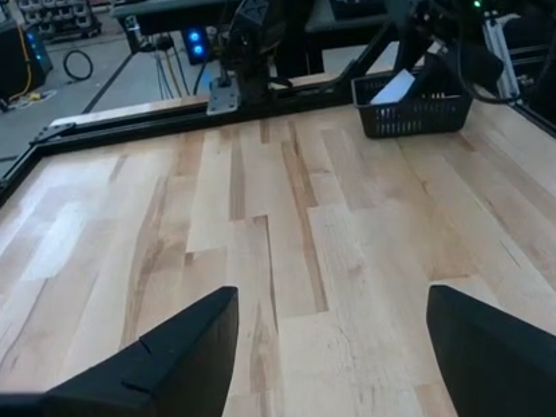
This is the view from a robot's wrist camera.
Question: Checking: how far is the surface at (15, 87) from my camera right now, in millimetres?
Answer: 3862 mm

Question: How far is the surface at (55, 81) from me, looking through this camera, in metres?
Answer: 4.428 m

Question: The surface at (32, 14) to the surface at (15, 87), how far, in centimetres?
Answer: 163.3 cm

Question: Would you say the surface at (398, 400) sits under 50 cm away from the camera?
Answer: Yes

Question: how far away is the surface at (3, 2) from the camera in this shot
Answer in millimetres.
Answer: 4545 mm

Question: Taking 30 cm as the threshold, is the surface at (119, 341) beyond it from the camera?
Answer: Yes

